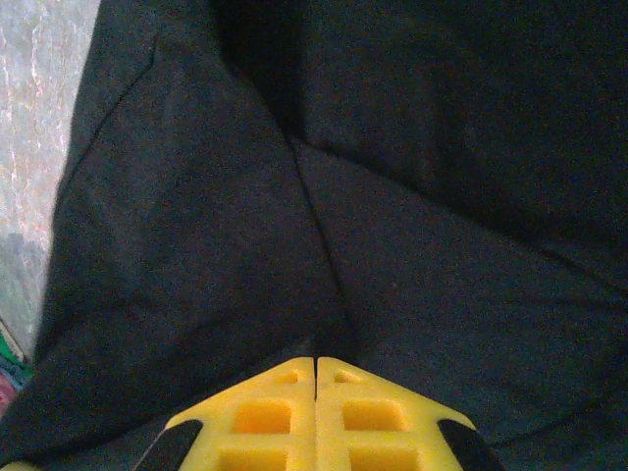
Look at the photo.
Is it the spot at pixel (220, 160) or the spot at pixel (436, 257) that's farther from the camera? spot at pixel (220, 160)
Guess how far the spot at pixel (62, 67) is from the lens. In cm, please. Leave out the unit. 22.6
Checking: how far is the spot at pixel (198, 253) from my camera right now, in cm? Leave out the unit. 16.2
